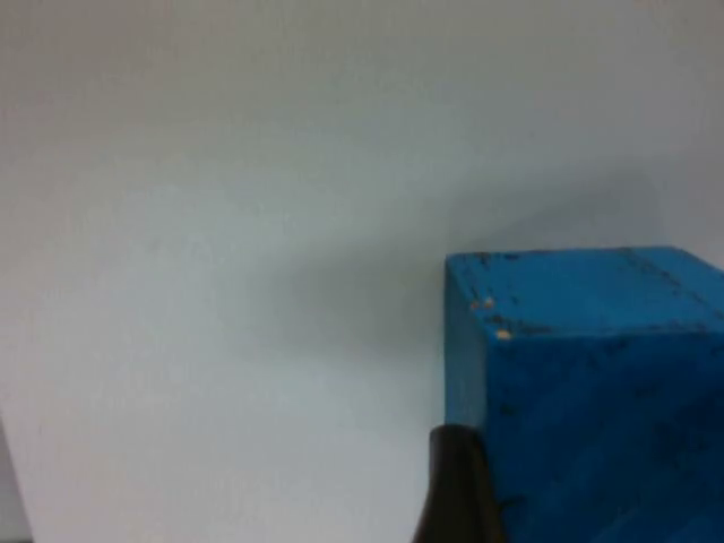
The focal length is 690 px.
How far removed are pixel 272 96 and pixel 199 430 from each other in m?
0.08

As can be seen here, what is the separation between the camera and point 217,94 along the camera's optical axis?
13.9 cm

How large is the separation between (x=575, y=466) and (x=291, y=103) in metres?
0.09

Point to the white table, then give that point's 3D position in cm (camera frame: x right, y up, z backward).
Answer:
(227, 226), at (-2.8, 1.4, -14.6)

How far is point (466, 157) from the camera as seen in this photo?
0.471 ft

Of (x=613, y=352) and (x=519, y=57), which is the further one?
(x=519, y=57)

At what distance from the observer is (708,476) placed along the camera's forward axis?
4.20 inches

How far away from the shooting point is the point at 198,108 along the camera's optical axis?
0.14 m

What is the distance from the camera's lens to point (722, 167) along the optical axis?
0.14 meters

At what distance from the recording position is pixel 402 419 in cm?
16.1

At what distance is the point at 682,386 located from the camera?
10.3cm

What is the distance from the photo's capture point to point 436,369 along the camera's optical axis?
0.16 m

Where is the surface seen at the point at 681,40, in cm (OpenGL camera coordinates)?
(6.3, 5.0, -13.7)

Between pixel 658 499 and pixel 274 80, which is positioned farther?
pixel 274 80

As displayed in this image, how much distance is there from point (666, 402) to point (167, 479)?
11.3 centimetres

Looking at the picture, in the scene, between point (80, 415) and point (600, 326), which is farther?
point (80, 415)

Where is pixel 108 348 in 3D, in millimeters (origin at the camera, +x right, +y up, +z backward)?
(-56, -13, -154)

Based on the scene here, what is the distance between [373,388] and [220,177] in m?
0.06
